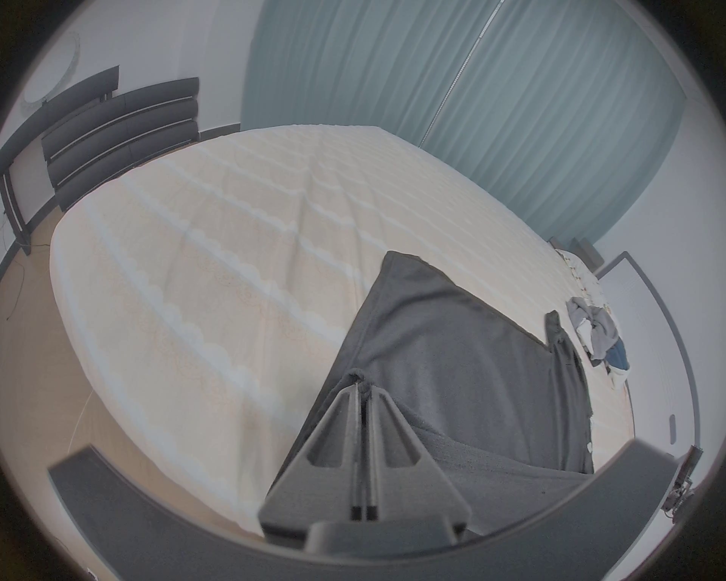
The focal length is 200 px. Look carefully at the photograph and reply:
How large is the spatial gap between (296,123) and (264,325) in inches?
79.94

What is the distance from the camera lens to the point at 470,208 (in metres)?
0.548

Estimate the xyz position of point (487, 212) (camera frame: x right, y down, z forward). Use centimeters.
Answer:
(47.4, -29.6, 63.3)

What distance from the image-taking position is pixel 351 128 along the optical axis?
72.2 cm

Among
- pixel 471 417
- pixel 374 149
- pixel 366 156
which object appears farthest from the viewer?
pixel 374 149

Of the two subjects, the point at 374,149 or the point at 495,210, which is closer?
the point at 374,149

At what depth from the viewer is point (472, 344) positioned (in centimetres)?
21.5

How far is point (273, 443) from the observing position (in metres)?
0.104

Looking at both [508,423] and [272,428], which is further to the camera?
[508,423]

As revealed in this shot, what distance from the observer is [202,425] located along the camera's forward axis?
92 millimetres

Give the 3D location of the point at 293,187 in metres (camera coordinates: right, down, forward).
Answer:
(-0.109, -0.164, 0.282)

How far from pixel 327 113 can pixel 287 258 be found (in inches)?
69.39

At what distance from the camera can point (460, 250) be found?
35.0cm

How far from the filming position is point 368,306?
0.195 meters

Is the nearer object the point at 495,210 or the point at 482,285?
the point at 482,285

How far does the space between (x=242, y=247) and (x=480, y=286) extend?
1.157 feet

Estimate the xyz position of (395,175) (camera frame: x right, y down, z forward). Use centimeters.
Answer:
(8.6, -30.1, 46.7)

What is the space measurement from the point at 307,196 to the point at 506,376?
376 millimetres

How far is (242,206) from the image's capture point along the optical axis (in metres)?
0.221

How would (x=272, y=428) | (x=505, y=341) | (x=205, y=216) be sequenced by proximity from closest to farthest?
1. (x=272, y=428)
2. (x=205, y=216)
3. (x=505, y=341)

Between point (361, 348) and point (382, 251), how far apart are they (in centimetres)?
14.2

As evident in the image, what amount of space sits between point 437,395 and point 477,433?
0.060m

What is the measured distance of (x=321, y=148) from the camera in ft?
1.417
